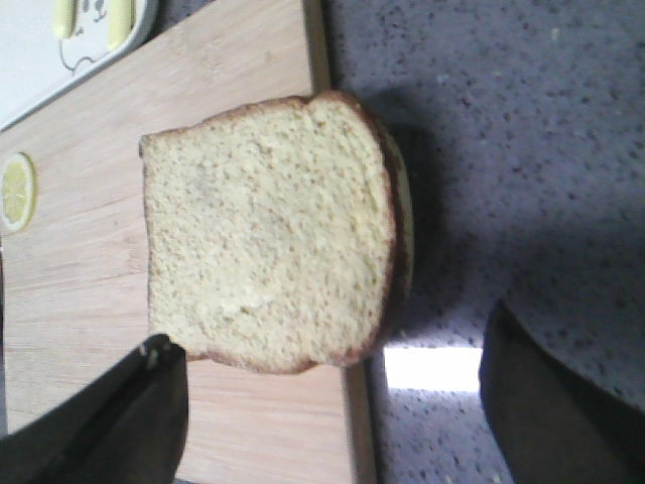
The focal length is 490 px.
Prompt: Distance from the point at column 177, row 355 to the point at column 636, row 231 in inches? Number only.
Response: 5.6

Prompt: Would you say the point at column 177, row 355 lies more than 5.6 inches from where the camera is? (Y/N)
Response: N

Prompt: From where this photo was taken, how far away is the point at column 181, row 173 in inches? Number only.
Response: 9.5

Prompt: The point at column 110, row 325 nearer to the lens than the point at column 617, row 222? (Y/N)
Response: N

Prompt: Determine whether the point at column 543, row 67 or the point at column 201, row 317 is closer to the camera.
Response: point at column 543, row 67

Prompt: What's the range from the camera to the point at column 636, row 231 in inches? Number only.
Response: 6.2

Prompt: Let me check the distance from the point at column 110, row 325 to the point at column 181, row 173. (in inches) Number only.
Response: 4.8

